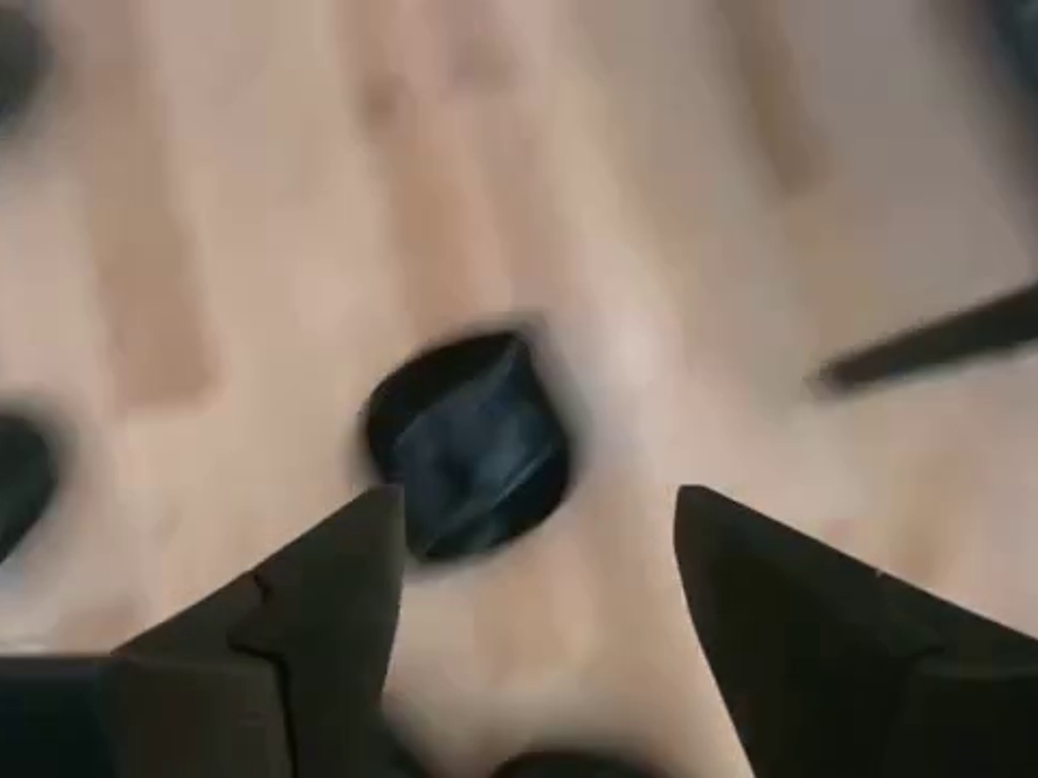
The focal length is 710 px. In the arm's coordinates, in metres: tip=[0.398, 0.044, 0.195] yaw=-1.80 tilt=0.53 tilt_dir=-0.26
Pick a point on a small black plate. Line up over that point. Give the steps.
Small black plate: at (468, 439)
Spot straight below the gripper: (494, 514)
Gap right in the image ~ -0.011 m
Gap up in the image ~ 0.029 m
Image right, in the arm's axes = (cos(yaw), sin(yaw)) = (cos(-1.80), sin(-1.80)) = (-0.227, -0.974)
Image up, in the arm's axes = (-sin(yaw), cos(yaw)) = (0.974, -0.227)
Move = gap right * image right + gap up * image up = -0.011 * (-0.227, -0.974) + 0.029 * (0.974, -0.227) = (0.031, 0.004) m
Target = tip + move = (0.398, 0.044) + (0.031, 0.004) = (0.429, 0.048) m
Distance to move = sqrt(0.031**2 + 0.004**2) = 0.031 m
Lined up to begin with (within 0.02 m)? 0.031 >= 0.02, so no
